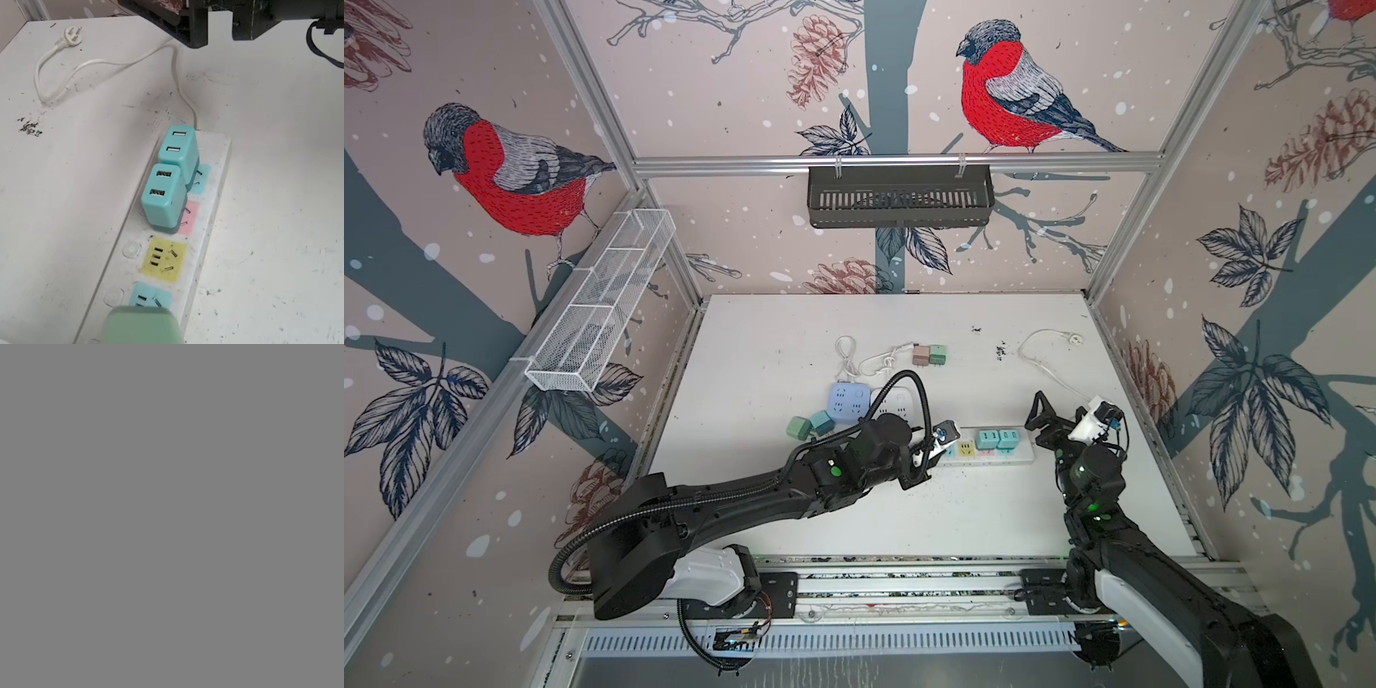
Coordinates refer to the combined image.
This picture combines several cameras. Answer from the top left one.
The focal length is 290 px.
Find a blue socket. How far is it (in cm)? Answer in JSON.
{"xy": [150, 297], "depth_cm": 24.0}
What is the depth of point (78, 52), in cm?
53.3
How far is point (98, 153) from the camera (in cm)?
38.6
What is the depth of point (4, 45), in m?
0.665
